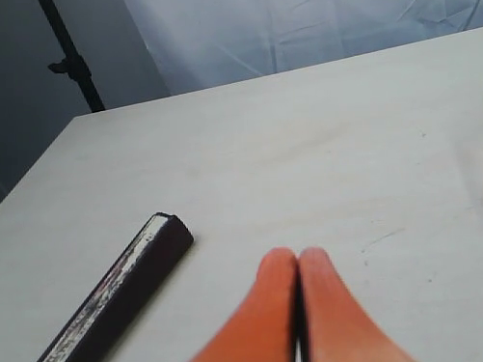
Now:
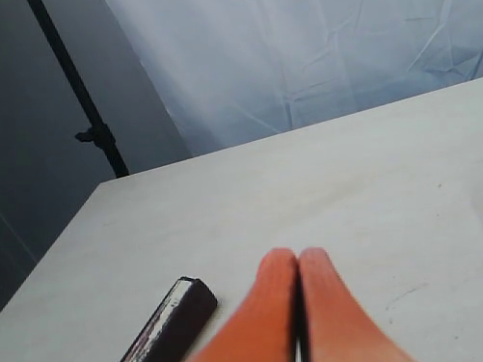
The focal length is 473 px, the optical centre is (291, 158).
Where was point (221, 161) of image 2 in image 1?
[201, 101]
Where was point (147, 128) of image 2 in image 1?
[124, 63]
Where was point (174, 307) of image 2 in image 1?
[148, 241]
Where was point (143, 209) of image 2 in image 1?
[118, 146]
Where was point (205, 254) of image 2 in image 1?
[182, 192]
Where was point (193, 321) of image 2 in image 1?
[167, 257]
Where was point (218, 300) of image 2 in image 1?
[194, 237]
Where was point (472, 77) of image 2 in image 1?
[464, 29]
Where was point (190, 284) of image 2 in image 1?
[166, 220]
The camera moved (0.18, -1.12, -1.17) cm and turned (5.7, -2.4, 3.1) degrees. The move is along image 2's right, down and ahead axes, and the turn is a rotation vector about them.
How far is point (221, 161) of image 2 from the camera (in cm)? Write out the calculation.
In image 1: (201, 101)
Lens distortion: small
Without the rotation = (201, 101) rotated by (-5.7, 2.4, -3.1) degrees = (220, 153)
Parallax in y = 153 - 161 = -8 px, too small to triangulate
Estimated depth: about 69.7 cm
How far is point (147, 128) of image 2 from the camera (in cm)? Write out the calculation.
In image 1: (124, 63)
Lens distortion: small
Without the rotation = (124, 63) rotated by (-5.7, 2.4, -3.1) degrees = (145, 120)
Parallax in y = 120 - 128 = -8 px, too small to triangulate
Estimated depth: about 82.8 cm
